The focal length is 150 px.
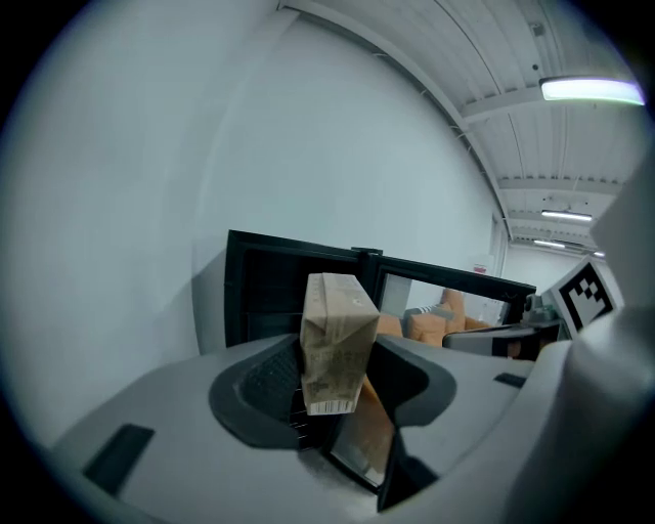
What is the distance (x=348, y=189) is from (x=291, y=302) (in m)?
0.648

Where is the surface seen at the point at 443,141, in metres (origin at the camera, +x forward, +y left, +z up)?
(1.166, -1.192, 1.247)

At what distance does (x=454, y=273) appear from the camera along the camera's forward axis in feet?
0.901

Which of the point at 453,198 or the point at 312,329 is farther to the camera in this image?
the point at 453,198

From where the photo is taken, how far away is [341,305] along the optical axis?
82 millimetres

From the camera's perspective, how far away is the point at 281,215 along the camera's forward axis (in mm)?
646

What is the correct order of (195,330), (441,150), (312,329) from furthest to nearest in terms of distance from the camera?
(441,150)
(195,330)
(312,329)

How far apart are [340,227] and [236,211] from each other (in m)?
0.484

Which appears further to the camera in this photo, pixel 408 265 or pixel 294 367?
pixel 408 265

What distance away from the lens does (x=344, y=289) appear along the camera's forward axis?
0.324 ft

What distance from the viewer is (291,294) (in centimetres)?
37.3

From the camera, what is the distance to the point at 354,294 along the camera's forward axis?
9.5 cm

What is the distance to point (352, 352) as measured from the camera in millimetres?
78

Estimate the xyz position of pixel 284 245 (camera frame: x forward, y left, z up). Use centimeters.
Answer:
(33.7, 10.3, 3.4)

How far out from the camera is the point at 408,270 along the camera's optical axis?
352mm

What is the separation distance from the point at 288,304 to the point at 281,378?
32.0 centimetres

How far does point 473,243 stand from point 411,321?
1768 millimetres

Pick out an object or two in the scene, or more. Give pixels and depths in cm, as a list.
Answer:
- brown carton [338, 343]: 7.6 cm
